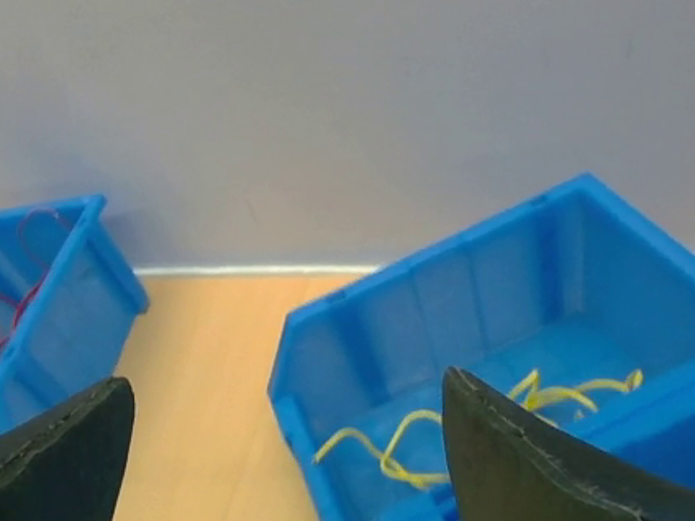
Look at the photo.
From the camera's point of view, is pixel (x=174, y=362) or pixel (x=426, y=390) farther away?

That would be pixel (x=174, y=362).

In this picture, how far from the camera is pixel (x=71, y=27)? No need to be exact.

Approximately 45 cm.

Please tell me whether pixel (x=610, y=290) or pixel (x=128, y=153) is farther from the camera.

Pixel (x=128, y=153) is further away.

